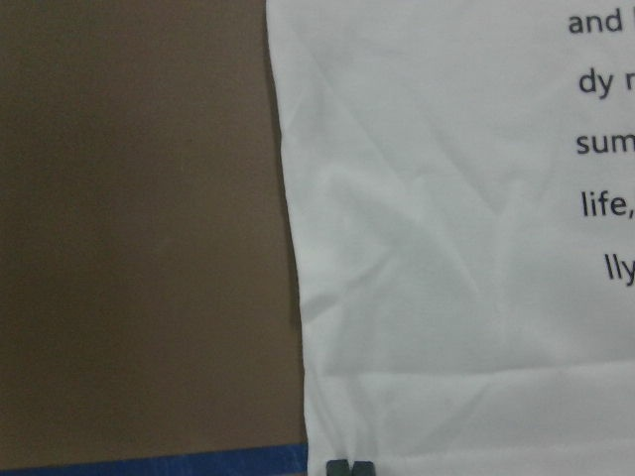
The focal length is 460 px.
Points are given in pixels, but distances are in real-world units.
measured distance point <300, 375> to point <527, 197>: 10.1 cm
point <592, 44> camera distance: 16.7 cm
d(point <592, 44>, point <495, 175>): 6.1 cm
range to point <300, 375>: 15.9 cm
